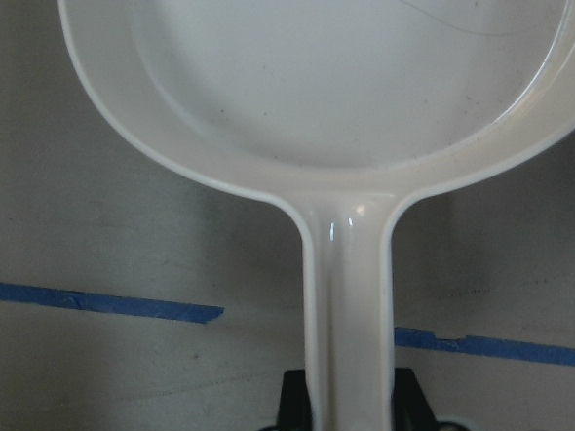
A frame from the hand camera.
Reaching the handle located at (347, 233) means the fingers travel 0 centimeters to the right, 6 centimeters up and 1 centimeter forward.
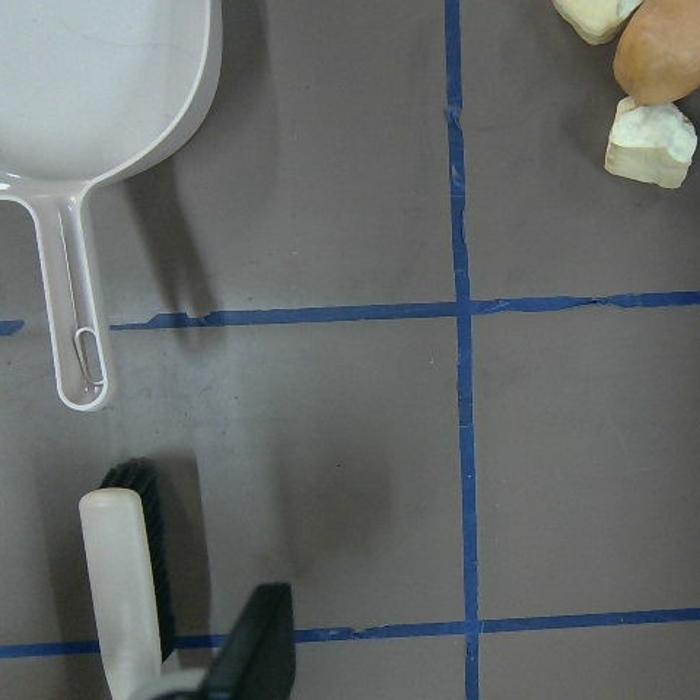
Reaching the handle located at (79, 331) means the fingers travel 22 centimeters to the left, 4 centimeters up and 24 centimeters forward.
